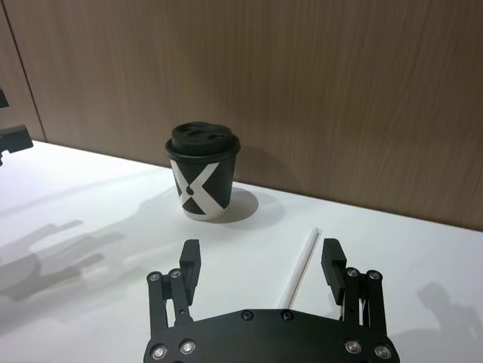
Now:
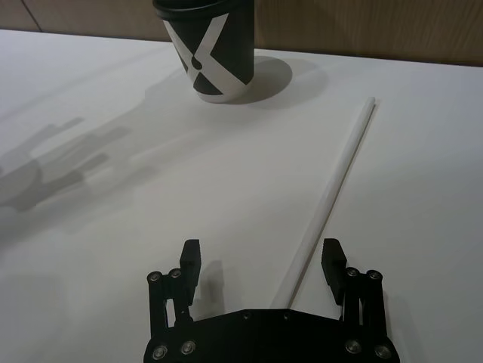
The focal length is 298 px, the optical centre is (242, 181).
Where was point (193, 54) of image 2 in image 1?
[189, 185]
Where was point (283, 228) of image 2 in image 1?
hidden
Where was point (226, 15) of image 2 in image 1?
[217, 163]
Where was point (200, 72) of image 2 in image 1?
[191, 197]
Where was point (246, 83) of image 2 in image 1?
[224, 208]
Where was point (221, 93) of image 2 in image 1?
[204, 213]
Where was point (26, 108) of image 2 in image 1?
[27, 207]
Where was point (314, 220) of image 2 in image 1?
hidden
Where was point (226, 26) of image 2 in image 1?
[216, 170]
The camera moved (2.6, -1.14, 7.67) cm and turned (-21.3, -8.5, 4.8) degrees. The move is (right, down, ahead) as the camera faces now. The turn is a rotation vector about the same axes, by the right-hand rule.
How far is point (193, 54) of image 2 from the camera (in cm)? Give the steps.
Match in image 1: (189, 185)
Lens distortion: small
Corrected for the turn = (189, 185) rotated by (21.3, 8.5, -4.8) degrees = (228, 73)
Parallax in x = 228 - 193 = 35 px
Pixels from centre = 228 - 242 = -14 px
Depth = (focal length * move right - pixels from centre * move ahead) / parallax = (298 * 2.6 - (-14) * 7.67) / 35 = (774.8 - (-107.38)) / 35 = 882.18 / 35 = 25.2 cm
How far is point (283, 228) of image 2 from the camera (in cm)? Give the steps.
Match in image 1: hidden, so can't triangulate
Depth by eye: about 20.3 cm
